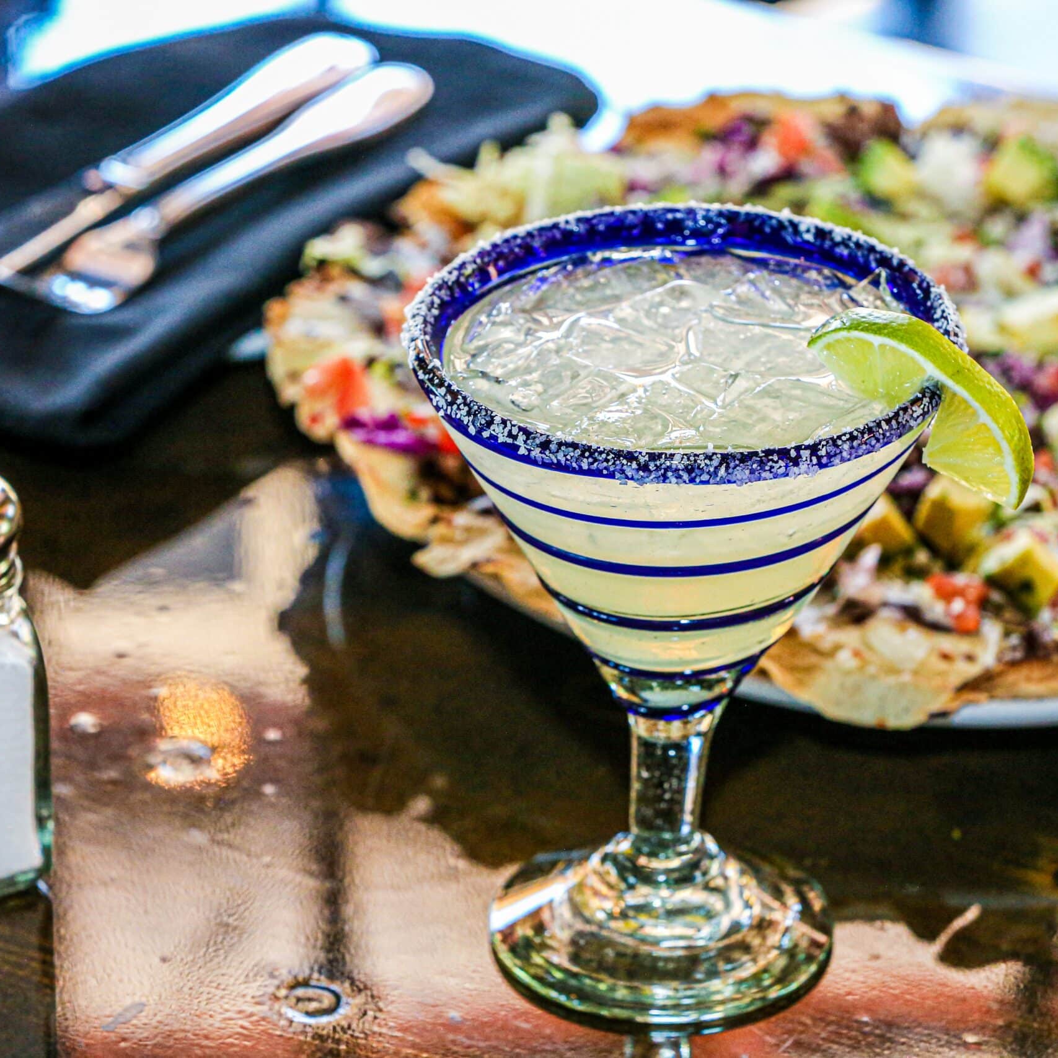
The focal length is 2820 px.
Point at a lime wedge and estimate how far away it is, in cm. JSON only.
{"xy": [964, 409], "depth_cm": 58.0}
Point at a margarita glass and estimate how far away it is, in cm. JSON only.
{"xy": [672, 624], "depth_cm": 59.3}
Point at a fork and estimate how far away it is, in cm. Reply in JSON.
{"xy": [147, 229], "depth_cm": 87.1}
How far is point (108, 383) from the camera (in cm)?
79.6
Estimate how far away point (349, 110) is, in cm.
93.8
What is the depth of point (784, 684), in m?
0.679
